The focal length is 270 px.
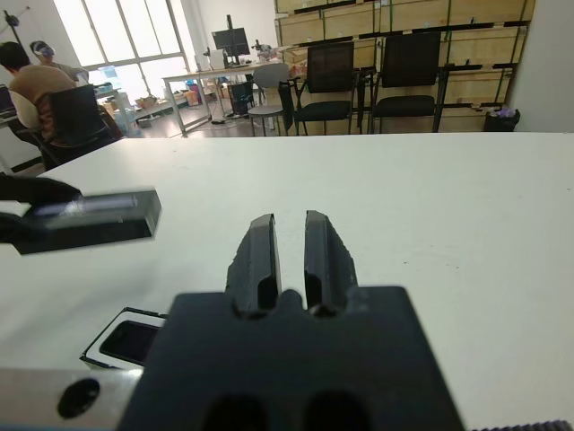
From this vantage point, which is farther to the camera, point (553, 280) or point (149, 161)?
point (149, 161)

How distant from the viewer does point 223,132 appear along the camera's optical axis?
346.5cm

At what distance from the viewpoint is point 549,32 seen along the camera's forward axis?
1.719 metres

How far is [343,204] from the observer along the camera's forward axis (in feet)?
1.227

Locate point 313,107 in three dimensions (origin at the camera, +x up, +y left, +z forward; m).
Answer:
(1.128, -0.157, 2.439)

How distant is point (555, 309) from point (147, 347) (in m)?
0.316

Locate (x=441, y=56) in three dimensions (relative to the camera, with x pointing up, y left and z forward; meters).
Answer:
(1.463, -1.220, 2.213)

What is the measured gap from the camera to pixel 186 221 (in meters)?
0.390

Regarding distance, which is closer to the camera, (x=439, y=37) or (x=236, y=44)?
(x=439, y=37)

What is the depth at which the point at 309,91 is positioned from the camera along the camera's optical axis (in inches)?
102.17

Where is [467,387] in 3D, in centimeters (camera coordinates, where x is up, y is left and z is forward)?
(-9.9, -10.8, 16.6)

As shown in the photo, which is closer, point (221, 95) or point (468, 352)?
point (468, 352)

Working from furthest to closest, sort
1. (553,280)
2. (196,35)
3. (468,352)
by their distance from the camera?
(196,35) > (553,280) > (468,352)

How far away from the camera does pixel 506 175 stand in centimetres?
38.7

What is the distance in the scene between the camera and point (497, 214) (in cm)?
31.4

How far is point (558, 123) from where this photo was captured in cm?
175.3

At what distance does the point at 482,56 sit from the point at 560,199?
2.531 meters

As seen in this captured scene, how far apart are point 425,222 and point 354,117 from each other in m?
2.478

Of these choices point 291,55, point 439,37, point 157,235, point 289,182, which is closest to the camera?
point 157,235

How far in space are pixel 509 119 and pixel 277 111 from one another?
1.876 meters

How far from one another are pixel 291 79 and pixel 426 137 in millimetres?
2253

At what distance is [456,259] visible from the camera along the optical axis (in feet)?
0.864

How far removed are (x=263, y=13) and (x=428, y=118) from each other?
9.444 ft
